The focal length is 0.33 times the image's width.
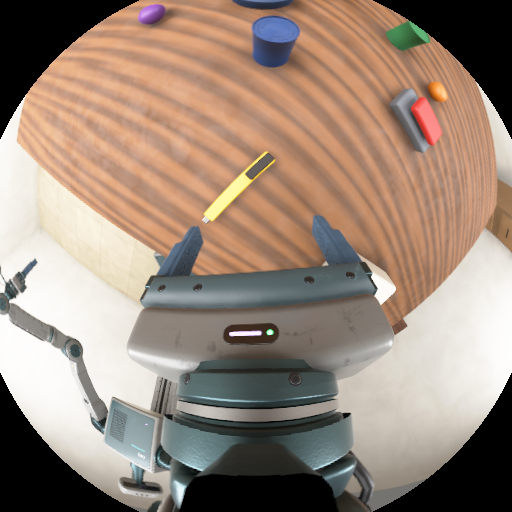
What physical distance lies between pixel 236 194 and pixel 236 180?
0.028 meters

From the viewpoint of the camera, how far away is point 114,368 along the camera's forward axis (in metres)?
1.070

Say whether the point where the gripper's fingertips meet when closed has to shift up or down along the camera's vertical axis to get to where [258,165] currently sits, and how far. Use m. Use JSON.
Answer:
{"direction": "up", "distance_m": 0.134}

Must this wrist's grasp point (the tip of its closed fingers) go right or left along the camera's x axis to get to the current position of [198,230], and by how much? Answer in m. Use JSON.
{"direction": "left", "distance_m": 0.055}

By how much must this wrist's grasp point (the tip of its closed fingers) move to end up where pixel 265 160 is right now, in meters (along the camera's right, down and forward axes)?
(0.017, -0.142, 0.105)

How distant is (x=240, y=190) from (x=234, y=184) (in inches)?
0.65

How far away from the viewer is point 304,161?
0.278 m

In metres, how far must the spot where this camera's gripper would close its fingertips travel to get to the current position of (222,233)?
0.224

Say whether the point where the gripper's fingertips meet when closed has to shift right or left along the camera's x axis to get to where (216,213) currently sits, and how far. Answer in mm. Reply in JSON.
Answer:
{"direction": "left", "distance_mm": 81}

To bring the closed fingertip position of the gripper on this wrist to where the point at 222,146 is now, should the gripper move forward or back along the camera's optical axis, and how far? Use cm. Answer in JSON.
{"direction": "forward", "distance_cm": 10.0}

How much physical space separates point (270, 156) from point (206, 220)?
0.603 ft

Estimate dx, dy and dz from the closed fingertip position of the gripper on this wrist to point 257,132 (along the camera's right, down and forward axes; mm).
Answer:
(3, -194, 86)

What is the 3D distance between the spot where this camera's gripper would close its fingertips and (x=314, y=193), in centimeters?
22.0

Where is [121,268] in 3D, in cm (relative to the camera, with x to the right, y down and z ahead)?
(-149.0, 13.8, 146.2)

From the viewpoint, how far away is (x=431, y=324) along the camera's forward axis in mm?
1117

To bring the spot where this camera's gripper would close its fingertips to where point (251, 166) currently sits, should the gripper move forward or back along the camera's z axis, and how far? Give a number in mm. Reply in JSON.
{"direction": "forward", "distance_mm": 117}

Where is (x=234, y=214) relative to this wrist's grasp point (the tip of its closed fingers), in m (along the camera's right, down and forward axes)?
(-0.045, -0.060, 0.183)

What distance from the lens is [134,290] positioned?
1.667 m

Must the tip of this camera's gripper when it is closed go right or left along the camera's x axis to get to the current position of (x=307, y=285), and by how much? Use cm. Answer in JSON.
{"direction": "right", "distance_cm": 2.2}

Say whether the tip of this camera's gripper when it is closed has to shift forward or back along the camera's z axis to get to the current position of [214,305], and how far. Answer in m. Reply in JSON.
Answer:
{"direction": "back", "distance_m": 0.096}
